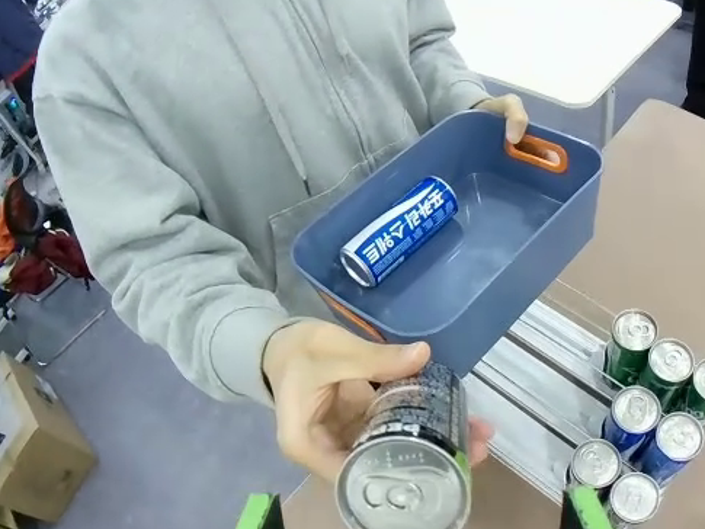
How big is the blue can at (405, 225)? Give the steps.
True size ≈ 14.2 cm
Edges: (350, 273), (451, 187)
Size in the image = sqrt((451 - 350)^2 + (273 - 187)^2) = 133 px
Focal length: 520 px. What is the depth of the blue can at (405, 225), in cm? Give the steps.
Distance from the camera = focal length * true size / size in the image = 520 * 14.2 / 133 = 55.5 cm
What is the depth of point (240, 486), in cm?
164.5
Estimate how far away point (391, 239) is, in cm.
52.4
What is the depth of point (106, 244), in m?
0.416
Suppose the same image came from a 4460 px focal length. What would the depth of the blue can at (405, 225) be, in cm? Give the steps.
Distance from the camera = focal length * true size / size in the image = 4460 * 14.2 / 133 = 476.2 cm
